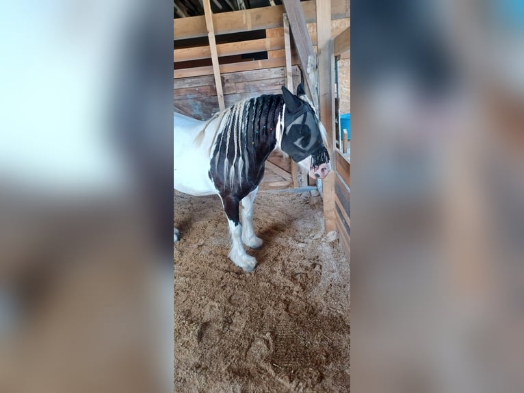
The black fly mask is roughly 0.30m across.
The black fly mask is at a depth of 2.87m.
Along the camera's viewing axis, the horse at (245,156) is 3.10m out.
In real life, the black fly mask is about 0.69m long.
